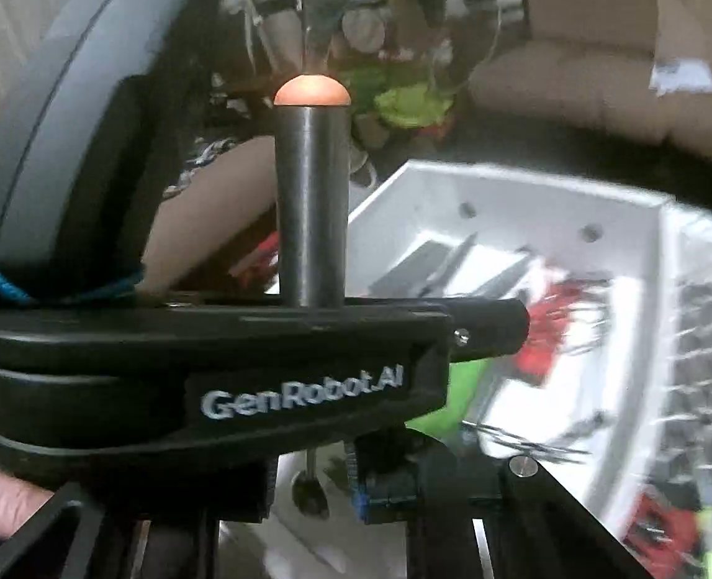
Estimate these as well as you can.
[request] Which has the lower depth value, the point at column 359, row 95 or the grey-handled utensil @ column 311, row 199?
[reply] grey-handled utensil @ column 311, row 199
[request] Tell me how far it is between the point at column 359, row 190 and the point at column 378, row 89. In meters, please.
[reply] 0.493
[request] Is the gap between the camera and the point at column 359, row 190 smaller than 2 m?
[reply] yes
[request] What's the spatial distance between the grey-handled utensil @ column 311, row 199 and the point at column 385, row 95? In meters, please.
[reply] 1.423
[request] Of the point at column 573, row 460 and the point at column 385, row 95, is the latter farther from the camera?
[reply] yes
